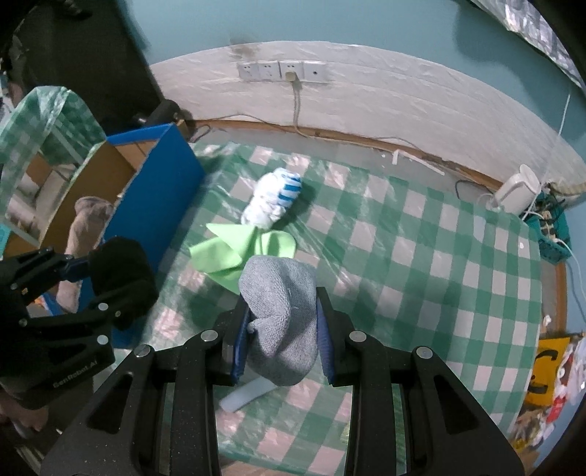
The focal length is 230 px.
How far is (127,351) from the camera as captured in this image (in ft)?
0.75

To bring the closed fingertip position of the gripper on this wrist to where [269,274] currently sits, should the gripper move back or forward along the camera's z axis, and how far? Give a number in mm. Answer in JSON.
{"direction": "back", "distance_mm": 31}

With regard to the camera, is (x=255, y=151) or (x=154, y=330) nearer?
(x=154, y=330)

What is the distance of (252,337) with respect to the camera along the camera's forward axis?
0.09 m

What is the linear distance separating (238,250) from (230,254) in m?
0.01

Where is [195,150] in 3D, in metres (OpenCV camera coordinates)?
(-0.162, -0.160, 0.375)

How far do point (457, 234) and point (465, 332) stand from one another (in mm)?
135

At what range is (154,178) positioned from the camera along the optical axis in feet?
0.81

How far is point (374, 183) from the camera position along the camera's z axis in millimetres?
286

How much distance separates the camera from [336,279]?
261 mm

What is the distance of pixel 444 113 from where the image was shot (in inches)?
20.93

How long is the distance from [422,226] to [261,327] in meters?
0.27

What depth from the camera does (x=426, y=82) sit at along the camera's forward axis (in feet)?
1.55

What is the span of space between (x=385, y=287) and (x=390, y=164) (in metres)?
0.68

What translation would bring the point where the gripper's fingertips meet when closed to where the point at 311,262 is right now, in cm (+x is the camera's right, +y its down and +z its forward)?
(3.3, -0.6, 14.3)

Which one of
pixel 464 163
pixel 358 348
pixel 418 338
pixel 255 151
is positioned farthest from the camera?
pixel 464 163

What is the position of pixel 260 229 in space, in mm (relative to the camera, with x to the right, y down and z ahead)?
(-27, -9, 264)

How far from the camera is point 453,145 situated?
2.029 feet

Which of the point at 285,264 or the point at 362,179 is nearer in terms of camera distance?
the point at 285,264

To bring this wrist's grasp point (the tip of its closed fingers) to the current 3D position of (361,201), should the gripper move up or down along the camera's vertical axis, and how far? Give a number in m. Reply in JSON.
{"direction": "up", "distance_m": 0.084}

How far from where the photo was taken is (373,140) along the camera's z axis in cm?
78.2

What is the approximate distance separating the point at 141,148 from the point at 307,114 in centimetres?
66.7

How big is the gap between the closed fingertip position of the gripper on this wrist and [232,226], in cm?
15.0

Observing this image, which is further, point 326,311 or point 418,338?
point 418,338

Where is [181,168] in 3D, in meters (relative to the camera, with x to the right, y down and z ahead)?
(-0.146, -0.099, 0.290)

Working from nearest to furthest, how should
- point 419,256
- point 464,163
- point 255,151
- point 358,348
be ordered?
point 358,348 < point 419,256 < point 255,151 < point 464,163

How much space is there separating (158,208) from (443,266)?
385mm
